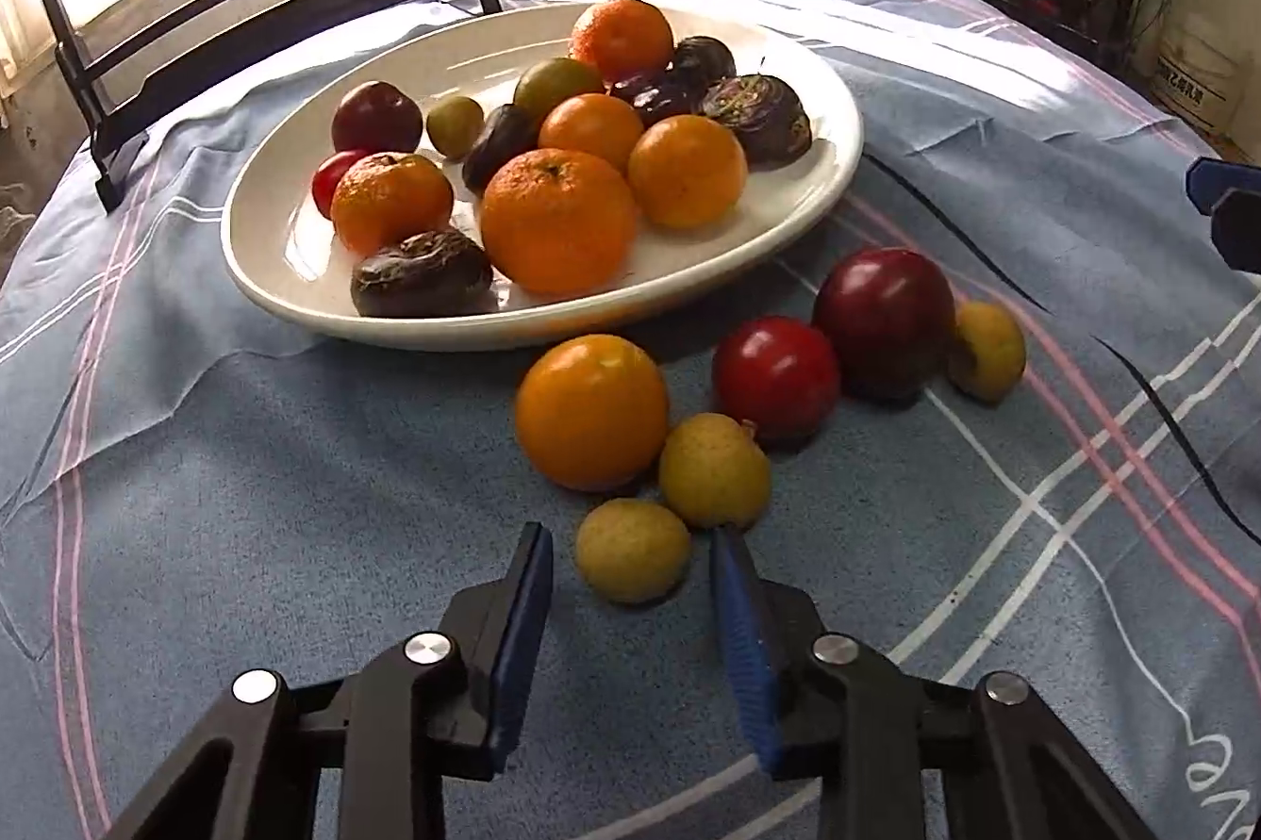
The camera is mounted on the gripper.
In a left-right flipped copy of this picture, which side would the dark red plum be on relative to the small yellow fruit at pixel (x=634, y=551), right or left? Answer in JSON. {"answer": "left"}
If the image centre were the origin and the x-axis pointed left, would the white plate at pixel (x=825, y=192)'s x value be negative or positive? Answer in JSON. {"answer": "negative"}
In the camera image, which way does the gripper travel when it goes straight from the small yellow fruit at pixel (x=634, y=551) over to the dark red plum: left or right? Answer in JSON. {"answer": "right"}
